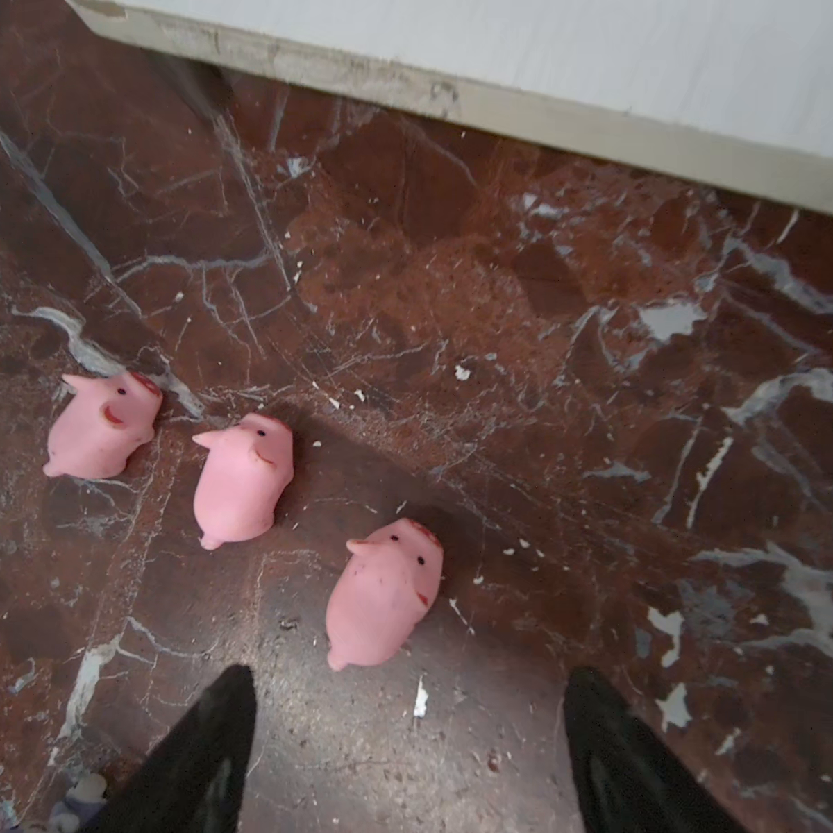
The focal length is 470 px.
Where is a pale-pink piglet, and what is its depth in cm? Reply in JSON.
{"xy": [386, 588], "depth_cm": 15.3}
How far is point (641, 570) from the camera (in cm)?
16.1
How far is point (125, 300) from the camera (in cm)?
22.8
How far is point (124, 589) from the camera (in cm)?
20.0
